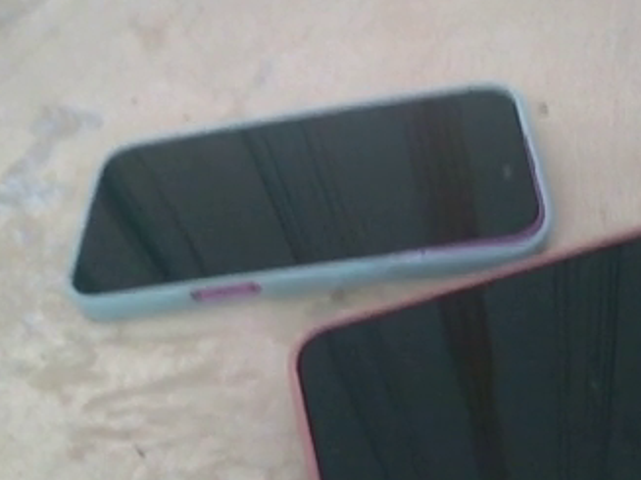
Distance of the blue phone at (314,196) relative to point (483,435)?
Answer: 0.098 meters
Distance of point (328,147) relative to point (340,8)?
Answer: 0.100 meters
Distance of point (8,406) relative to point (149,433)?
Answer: 0.048 meters
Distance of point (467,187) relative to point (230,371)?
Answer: 0.090 meters
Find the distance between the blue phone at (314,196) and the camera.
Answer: 0.247 meters
